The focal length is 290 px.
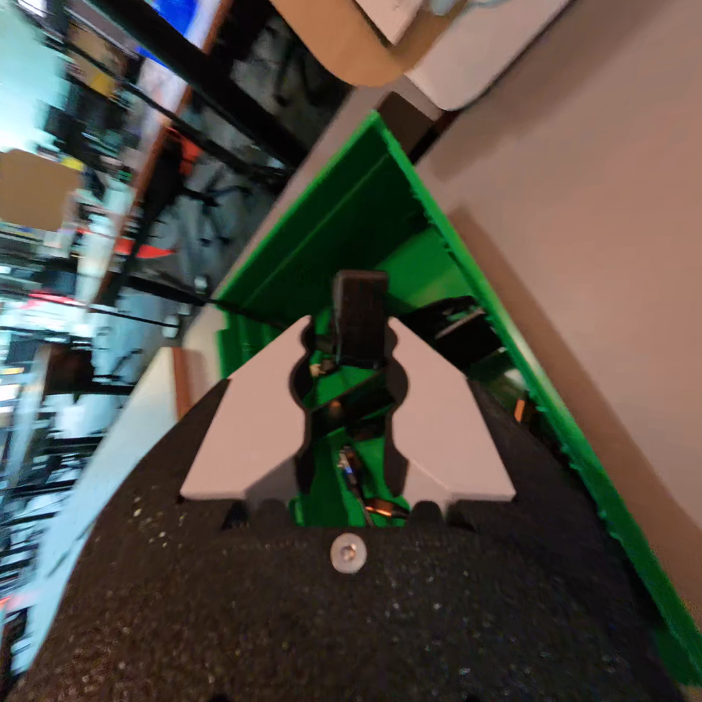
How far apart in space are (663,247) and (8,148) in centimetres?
182.3

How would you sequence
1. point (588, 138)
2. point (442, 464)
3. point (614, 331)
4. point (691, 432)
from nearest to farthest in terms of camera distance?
point (442, 464) < point (691, 432) < point (614, 331) < point (588, 138)

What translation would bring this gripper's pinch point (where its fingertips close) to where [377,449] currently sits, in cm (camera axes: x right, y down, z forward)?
(2.3, 10.1, 10.6)

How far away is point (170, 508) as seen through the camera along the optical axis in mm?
60

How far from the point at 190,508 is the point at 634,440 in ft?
0.684

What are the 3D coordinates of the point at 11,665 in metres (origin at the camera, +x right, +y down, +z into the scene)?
(-1.819, 1.684, 1.578)

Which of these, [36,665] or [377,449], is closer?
[36,665]

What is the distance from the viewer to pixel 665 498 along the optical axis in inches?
5.78

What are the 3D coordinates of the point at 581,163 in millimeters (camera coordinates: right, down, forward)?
(152, -124, 194)

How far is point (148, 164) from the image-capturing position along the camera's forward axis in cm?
117.1

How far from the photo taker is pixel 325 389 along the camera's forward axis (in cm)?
30.8

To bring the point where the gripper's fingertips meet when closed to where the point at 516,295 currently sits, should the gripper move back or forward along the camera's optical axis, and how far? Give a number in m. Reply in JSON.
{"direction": "forward", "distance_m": 0.054}

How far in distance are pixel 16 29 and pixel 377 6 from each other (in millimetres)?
5898

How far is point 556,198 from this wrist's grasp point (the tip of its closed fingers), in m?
0.172

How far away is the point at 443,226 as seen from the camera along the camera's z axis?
13.7cm

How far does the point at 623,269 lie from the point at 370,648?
22.2cm

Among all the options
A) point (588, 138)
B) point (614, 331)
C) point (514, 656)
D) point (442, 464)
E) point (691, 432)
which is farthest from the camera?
point (588, 138)

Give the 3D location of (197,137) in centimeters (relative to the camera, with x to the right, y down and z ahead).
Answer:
(-60.5, -84.5, 116.4)

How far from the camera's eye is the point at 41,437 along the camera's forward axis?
7.804ft

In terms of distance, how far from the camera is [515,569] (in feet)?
0.159

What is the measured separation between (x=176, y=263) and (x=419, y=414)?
276.1 cm

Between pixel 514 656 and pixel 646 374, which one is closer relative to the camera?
pixel 514 656

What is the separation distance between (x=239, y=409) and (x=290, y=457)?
2.4 cm

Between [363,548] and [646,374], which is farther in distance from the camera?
[646,374]

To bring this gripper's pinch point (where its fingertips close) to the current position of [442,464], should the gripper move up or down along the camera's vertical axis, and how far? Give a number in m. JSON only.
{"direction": "down", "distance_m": 0.041}

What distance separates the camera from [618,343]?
6.59 inches

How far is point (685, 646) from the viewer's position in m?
0.086
